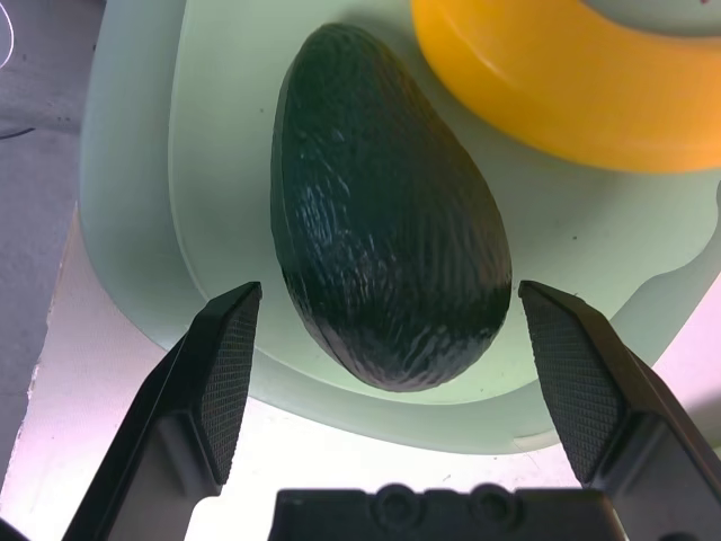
Question: Distance of the avocado near x=388, y=204 from camera < 7 inches?
A: No
B: Yes
Answer: B: Yes

Question: is the camera less than 2 inches away from the spot at pixel x=664, y=24
A: No
B: Yes
Answer: A: No

Question: From where this photo was taken, how far away is the spot at pixel x=198, y=460?
A: 1.3 inches
B: 3.3 inches
C: 2.0 inches
Answer: B: 3.3 inches

Question: Depth estimate for the spot at pixel x=624, y=389, please.
A: 3.0 inches
B: 6.5 inches
Answer: A: 3.0 inches

Question: I wonder if the spot at pixel x=277, y=283 is further away from the camera than the spot at pixel x=192, y=335.
A: No
B: Yes
Answer: B: Yes

Question: camera to the spot at pixel x=371, y=145 distance pls
A: 5.9 inches
B: 9.0 inches
C: 13.6 inches
D: 3.9 inches
Answer: D: 3.9 inches

